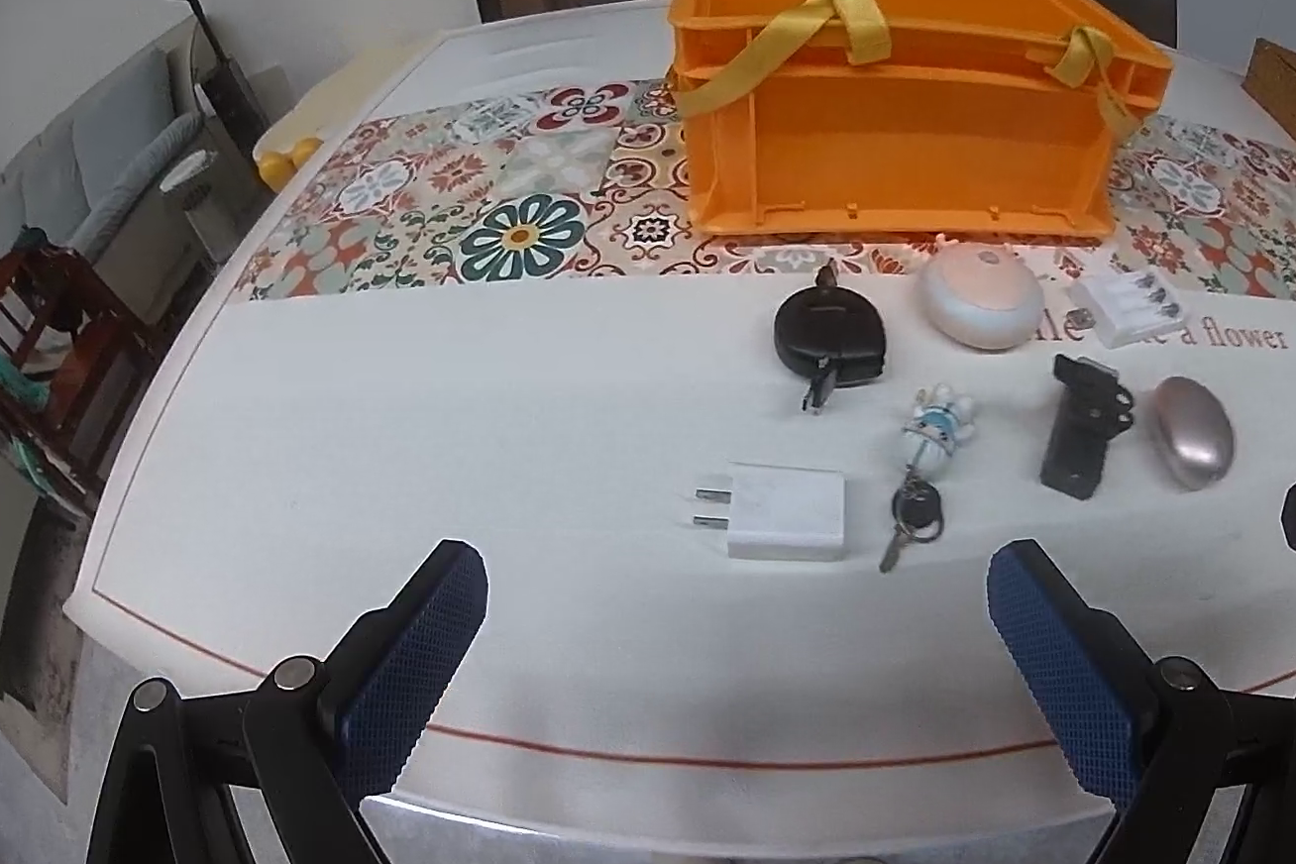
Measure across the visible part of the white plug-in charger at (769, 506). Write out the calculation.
Real size ≈ 3.8 cm
Opposite edges: (768, 558), (771, 466)
Size in pixels = √((771 − 768)² + (558 − 466)²) = 92 px
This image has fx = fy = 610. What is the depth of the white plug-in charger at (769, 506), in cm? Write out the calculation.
Distance = focal length × real size ÷ size in pixels = 610 × 3.8 ÷ 92 = 25.2 cm
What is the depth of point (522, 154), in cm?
46.8
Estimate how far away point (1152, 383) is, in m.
0.294
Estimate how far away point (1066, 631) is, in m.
0.079
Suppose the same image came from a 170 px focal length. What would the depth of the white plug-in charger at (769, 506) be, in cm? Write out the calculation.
Distance = focal length × real size ÷ size in pixels = 170 × 3.8 ÷ 92 = 7.0 cm
